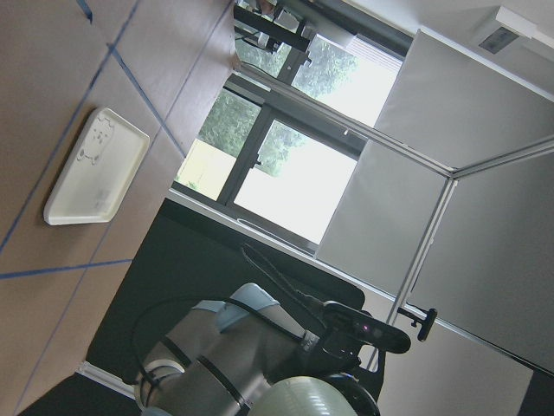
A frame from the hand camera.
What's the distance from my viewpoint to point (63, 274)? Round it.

About 0.87 m.

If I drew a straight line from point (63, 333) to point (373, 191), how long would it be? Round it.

Approximately 2.09 m.

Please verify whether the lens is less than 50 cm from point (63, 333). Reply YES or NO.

NO

